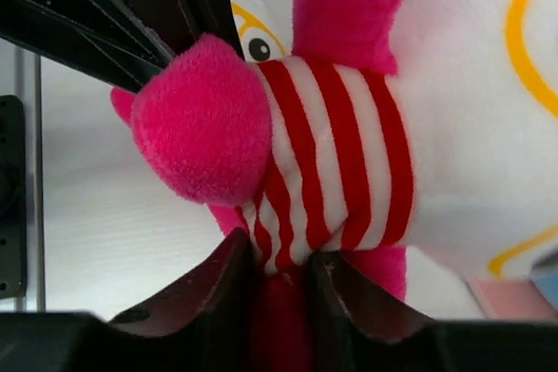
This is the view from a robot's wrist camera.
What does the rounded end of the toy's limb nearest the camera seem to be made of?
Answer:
It seems to be made of soft, fuzzy plush fabric.
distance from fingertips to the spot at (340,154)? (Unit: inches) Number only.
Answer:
2.2
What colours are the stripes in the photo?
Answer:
Red and white
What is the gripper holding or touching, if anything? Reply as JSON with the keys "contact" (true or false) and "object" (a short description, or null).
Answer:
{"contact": true, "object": "soft toy with a striped body"}
